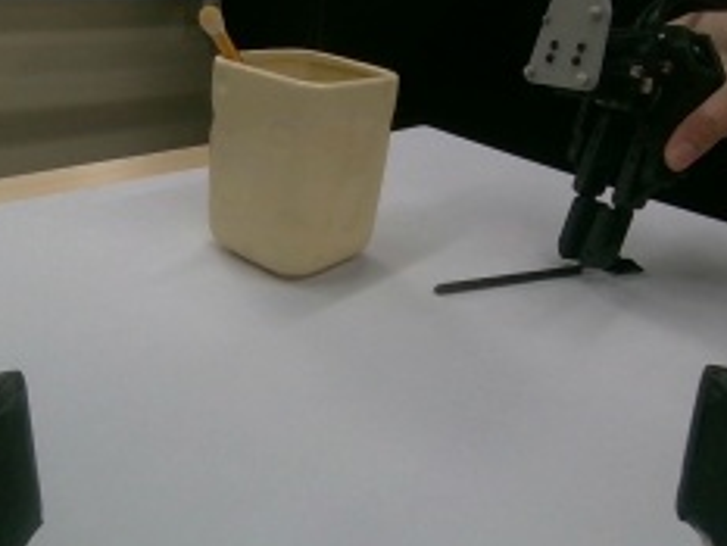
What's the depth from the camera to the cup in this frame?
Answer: About 34.7 centimetres
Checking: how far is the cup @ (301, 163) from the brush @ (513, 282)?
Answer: About 15.8 centimetres
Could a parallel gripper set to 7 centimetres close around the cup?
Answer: Nope
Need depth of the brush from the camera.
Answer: About 41.6 centimetres
